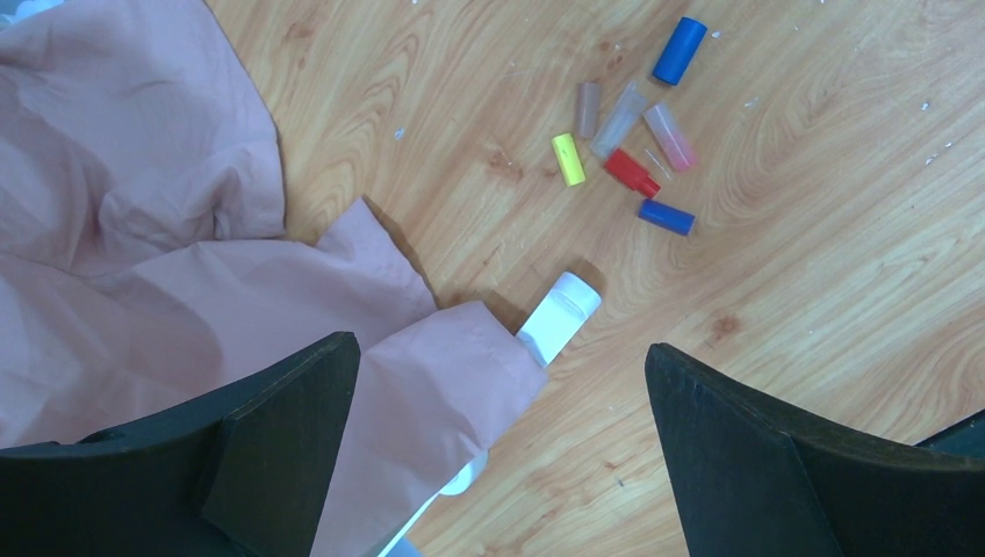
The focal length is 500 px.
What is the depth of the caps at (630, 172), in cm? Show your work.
True span ≈ 3.4 cm
Edge pixels: (609, 156), (656, 193)
Span in pixels = √((656 - 609)² + (193 - 156)²) = 60 px
Depth = focal length · true span / span in pixels = 500 · 3.4 / 60 = 28.3 cm
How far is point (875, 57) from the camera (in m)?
0.237
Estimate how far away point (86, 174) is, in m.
0.402
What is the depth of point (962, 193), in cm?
23.8
